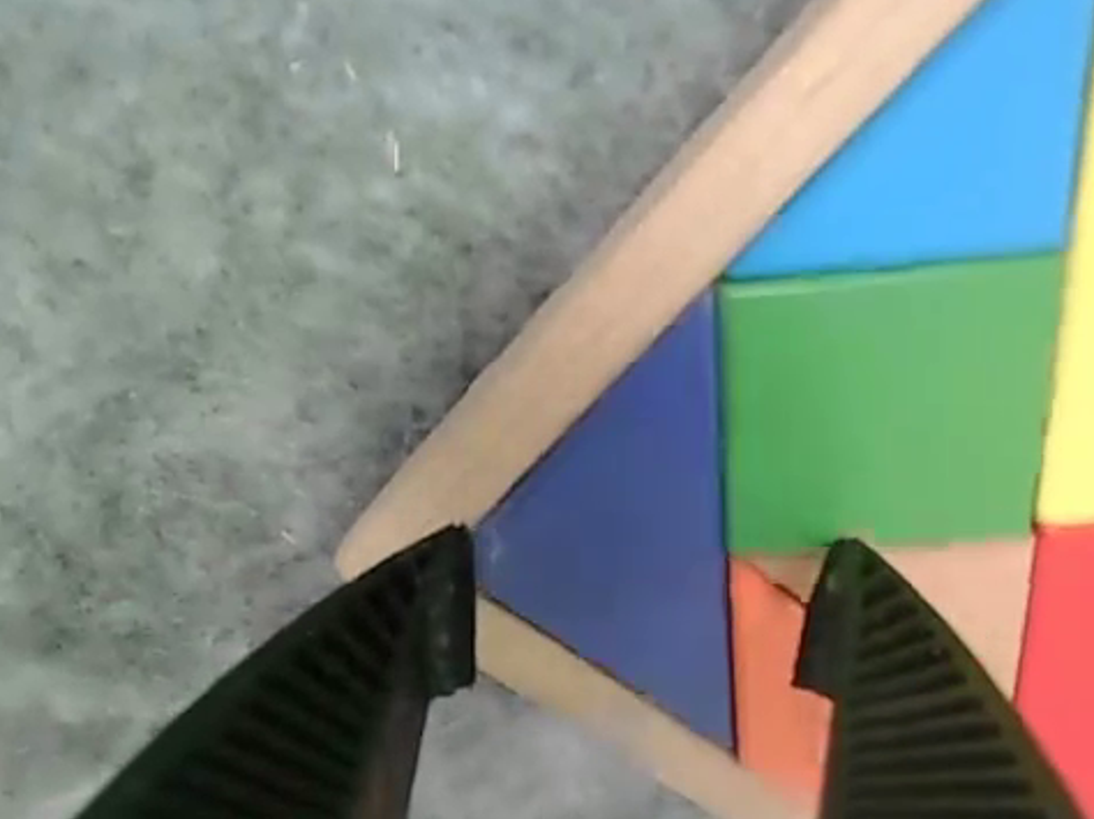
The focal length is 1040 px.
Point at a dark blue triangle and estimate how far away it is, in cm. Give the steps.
Position in the image: (640, 481)
Opposite edges: (484, 525), (721, 517)
Span in pixels = sqrt((721 - 484)**2 + (525 - 517)**2) = 237 px
Actual span ~ 3.1 cm
Depth = focal length * actual span / span in pixels = 1040 * 3.1 / 237 = 13.6 cm
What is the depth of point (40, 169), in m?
0.119
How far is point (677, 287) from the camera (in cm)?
12.0
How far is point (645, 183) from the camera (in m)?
0.119
